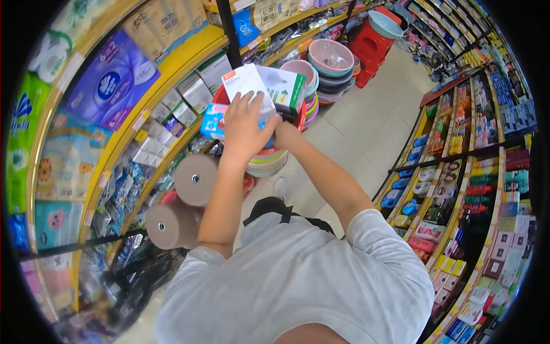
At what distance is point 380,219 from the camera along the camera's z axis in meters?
0.29

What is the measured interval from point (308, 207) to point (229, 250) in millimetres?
1052

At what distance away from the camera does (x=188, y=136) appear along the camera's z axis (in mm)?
811

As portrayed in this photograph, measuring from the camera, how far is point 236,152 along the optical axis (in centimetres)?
33.9

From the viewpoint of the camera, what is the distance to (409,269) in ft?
0.56

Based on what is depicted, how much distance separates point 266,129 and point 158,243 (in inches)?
32.47

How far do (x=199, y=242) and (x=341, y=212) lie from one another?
334mm

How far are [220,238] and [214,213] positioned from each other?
6.0 centimetres

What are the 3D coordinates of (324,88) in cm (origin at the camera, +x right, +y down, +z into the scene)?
(36.9, -62.3, 110.2)

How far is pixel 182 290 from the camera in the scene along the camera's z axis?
0.646 feet

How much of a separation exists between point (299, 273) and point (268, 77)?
1.803 feet

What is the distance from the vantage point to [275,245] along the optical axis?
0.33m

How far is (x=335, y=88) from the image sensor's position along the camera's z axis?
3.631 feet

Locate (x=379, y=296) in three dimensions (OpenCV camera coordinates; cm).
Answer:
(13.9, 15.6, 15.7)

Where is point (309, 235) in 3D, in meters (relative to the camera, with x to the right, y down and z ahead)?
(0.079, 0.130, 0.366)

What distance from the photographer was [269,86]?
0.52 m

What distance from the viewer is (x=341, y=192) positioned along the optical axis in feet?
1.21

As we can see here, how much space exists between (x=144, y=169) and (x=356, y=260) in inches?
35.55
